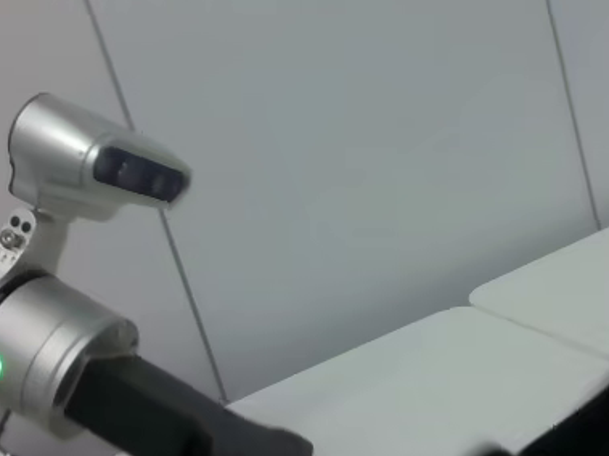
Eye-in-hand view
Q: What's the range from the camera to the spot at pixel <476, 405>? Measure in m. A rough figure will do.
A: 0.65 m
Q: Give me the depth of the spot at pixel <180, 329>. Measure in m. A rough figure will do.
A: 0.83 m
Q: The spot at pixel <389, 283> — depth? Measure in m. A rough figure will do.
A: 0.88 m
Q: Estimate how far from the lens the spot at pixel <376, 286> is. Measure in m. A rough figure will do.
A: 0.87 m
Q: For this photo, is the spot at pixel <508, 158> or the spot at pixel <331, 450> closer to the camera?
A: the spot at pixel <331, 450>
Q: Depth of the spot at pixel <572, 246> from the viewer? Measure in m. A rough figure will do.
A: 0.88 m
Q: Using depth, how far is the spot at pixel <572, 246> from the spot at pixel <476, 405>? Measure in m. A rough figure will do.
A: 0.28 m
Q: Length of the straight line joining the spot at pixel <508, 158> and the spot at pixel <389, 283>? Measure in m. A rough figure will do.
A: 0.16 m
